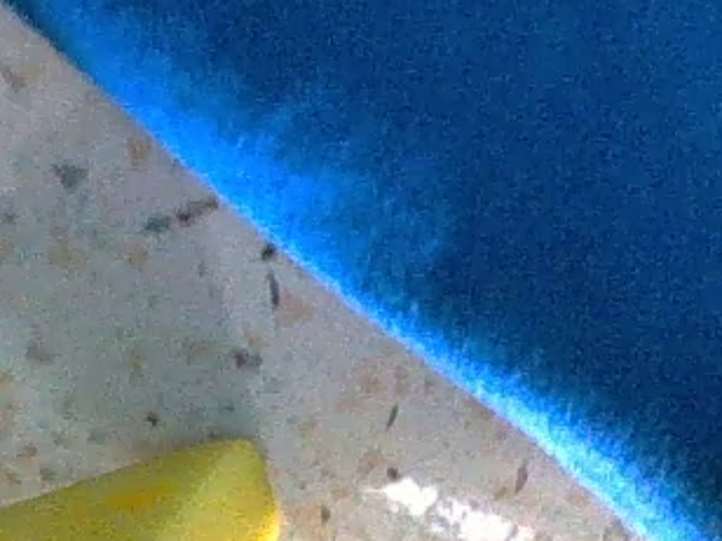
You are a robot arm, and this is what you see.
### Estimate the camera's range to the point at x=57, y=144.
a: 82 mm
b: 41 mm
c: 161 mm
a: 82 mm

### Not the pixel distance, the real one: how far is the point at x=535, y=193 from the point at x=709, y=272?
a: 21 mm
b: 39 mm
a: 21 mm

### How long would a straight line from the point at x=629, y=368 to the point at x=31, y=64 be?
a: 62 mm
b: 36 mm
a: 62 mm

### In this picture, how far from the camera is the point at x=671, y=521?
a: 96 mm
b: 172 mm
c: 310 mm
a: 96 mm

